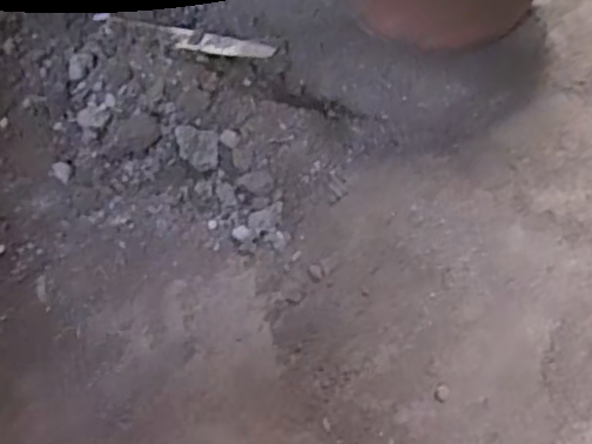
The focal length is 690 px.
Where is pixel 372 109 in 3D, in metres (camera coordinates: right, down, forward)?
(0.062, -0.091, 0.564)

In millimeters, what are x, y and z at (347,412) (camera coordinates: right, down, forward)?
(34, 128, 464)

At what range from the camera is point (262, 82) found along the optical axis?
21.99 inches

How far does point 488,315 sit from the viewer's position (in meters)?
0.494

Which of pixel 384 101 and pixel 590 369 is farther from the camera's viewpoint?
pixel 384 101

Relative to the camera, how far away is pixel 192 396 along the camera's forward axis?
0.468m

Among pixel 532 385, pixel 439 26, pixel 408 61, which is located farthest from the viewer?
pixel 408 61

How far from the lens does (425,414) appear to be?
1.530ft

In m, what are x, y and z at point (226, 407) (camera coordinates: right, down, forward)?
(-0.047, 0.125, 0.467)

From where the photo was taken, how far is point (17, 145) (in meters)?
0.513

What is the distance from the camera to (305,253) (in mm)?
509

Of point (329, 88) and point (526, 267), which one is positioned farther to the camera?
point (329, 88)

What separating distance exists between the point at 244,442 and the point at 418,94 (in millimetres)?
308

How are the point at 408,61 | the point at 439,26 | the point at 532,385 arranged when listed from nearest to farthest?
the point at 532,385 < the point at 439,26 < the point at 408,61

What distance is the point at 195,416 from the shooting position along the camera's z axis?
464mm

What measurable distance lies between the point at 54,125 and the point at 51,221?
72 mm

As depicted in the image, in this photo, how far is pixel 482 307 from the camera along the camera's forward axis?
49.6 cm

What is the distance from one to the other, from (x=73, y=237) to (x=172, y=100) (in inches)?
4.89

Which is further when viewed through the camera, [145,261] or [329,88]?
[329,88]

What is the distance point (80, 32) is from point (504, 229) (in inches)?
14.22

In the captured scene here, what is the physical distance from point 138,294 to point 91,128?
12.8 centimetres

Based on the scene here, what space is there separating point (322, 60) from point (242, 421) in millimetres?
302

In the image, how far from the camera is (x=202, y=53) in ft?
1.831
